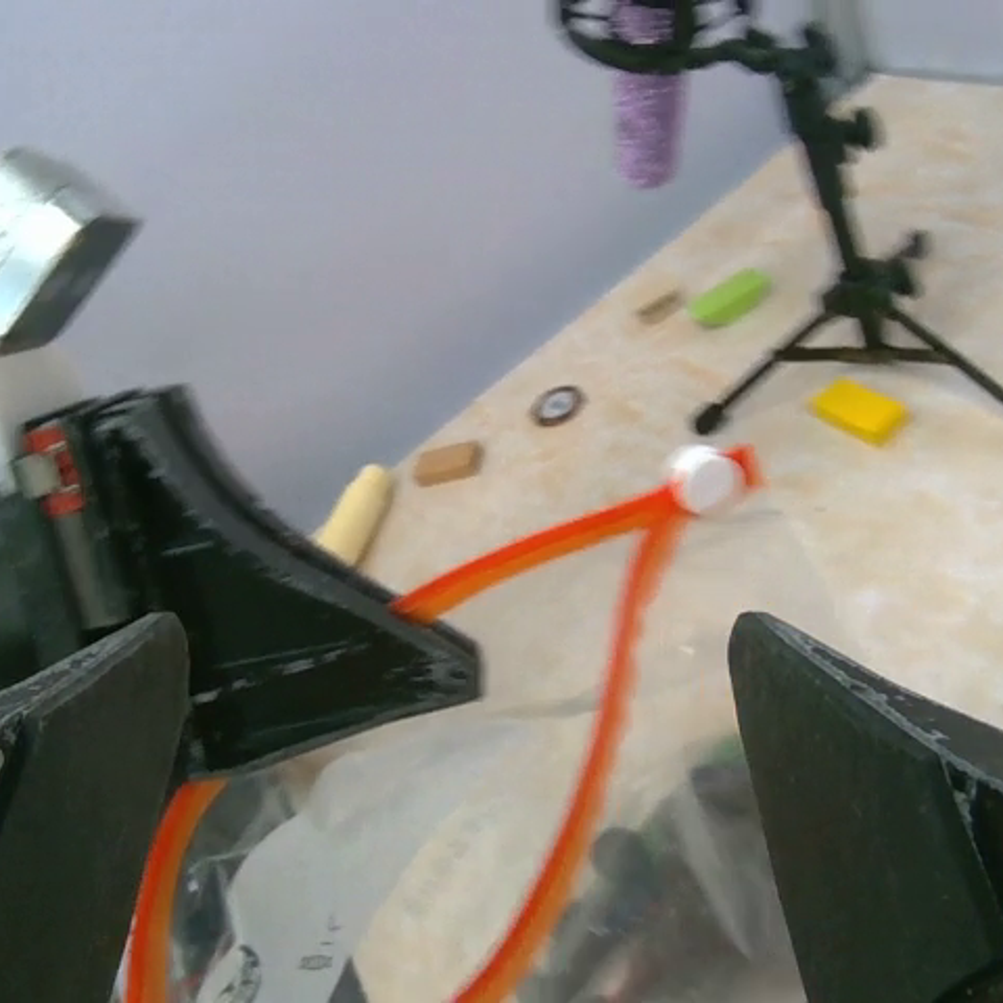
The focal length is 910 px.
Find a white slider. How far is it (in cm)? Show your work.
Pixel: (707, 479)
Edge pixels: (690, 446), (722, 511)
Apparent size = sqrt((722 - 690)^2 + (511 - 446)^2) = 72 px
Physical size ≈ 1.8 cm
Distance from the camera = focal length * physical size / apparent size = 910 * 1.8 / 72 = 22.8 cm
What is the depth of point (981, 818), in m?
0.078
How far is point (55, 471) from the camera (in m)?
0.205
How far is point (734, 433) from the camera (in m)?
0.561
